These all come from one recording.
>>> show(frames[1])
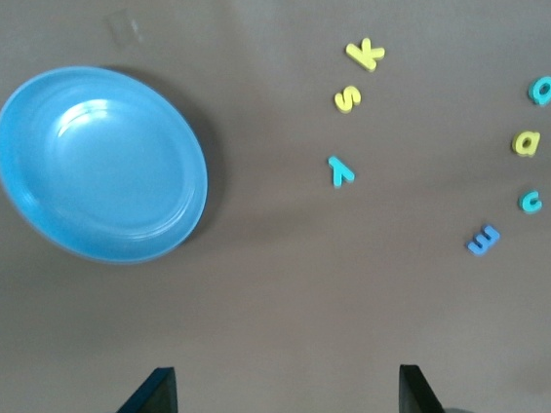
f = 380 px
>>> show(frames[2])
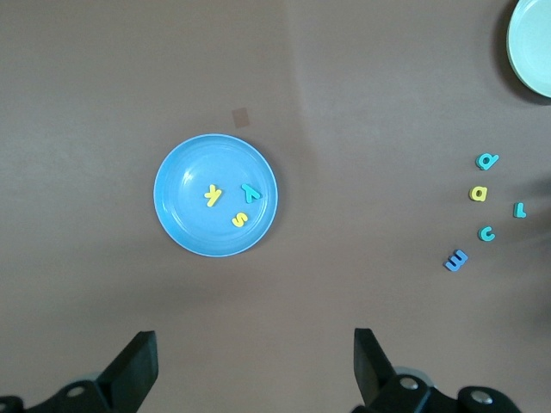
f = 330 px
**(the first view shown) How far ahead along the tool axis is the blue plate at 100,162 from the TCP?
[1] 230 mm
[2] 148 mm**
1

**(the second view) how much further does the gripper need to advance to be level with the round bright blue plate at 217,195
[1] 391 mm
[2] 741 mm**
1

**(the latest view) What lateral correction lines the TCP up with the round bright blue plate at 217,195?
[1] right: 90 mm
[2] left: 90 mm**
2

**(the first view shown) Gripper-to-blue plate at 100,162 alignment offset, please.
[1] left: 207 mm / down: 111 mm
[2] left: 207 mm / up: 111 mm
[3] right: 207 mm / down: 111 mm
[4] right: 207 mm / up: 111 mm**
2

